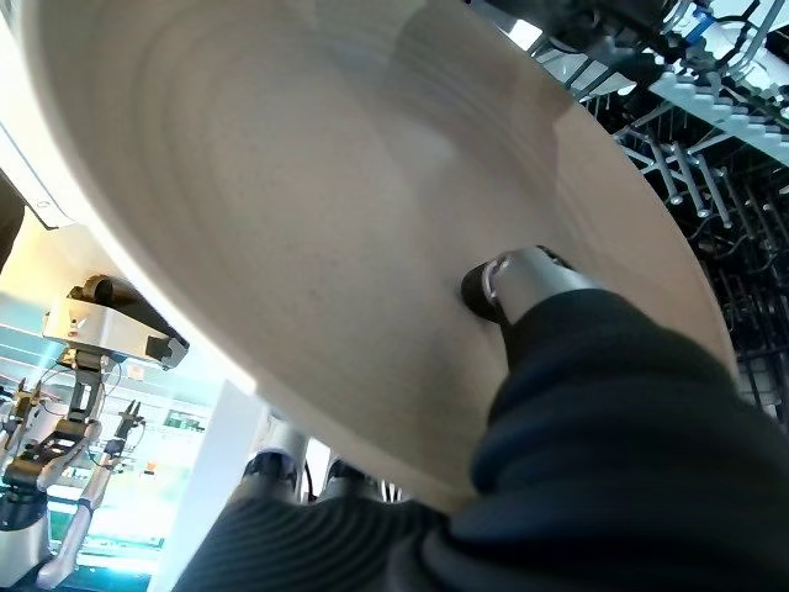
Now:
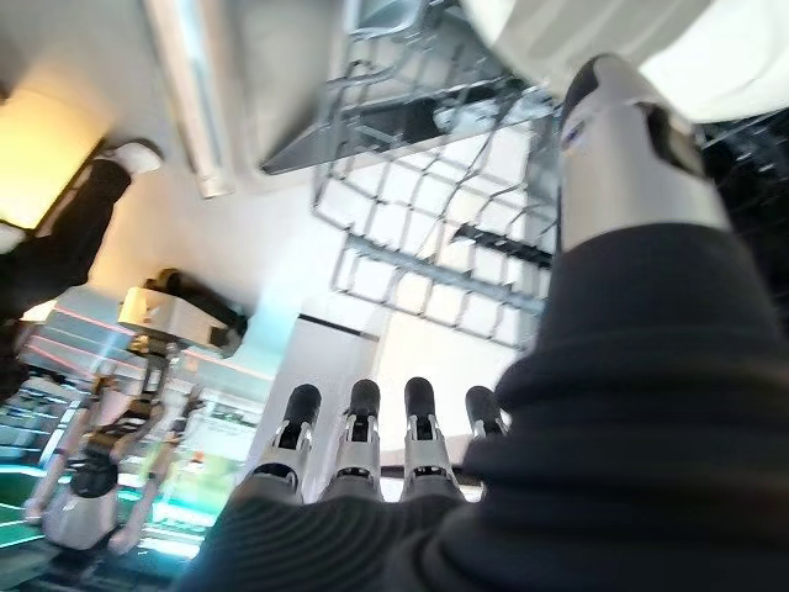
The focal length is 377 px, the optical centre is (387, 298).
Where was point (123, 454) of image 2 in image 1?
[52, 479]
